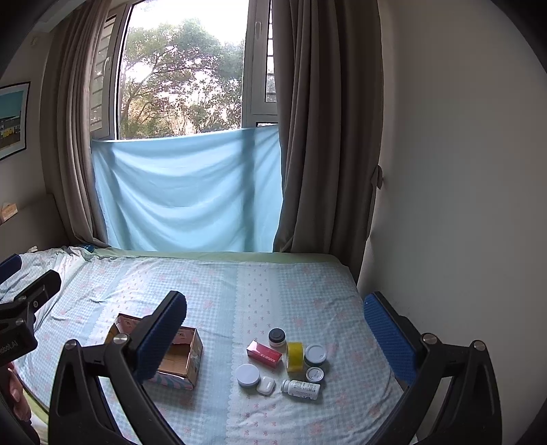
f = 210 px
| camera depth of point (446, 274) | 50 cm |
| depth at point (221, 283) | 88 cm |
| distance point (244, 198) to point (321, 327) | 80 cm |
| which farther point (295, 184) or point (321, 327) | point (295, 184) |
